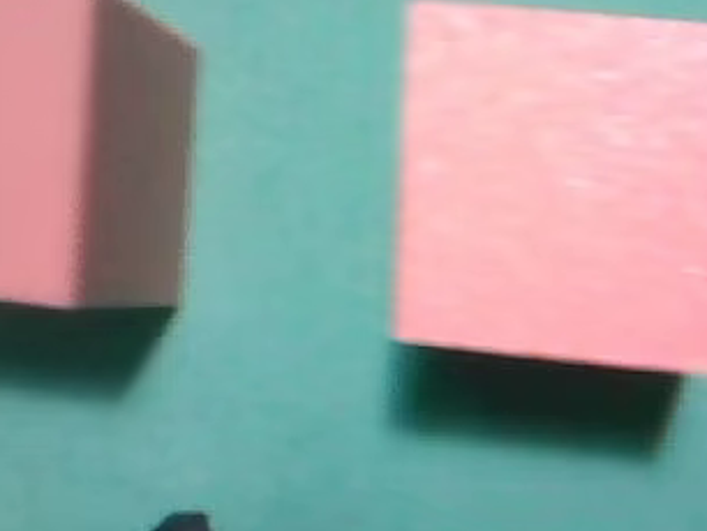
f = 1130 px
Depth to the surface at (195,328), please.
In this image, the depth of the surface at (195,328) is roughly 13.1 centimeters.
Give the depth of the surface at (389,395) relative to the camera.
Relative to the camera, the surface at (389,395) sits at a depth of 12.6 centimeters.
Next: the surface at (606,141) or the surface at (58,518), which is closer to the camera?
The nearer to the camera, of the surface at (606,141) and the surface at (58,518), is the surface at (606,141).
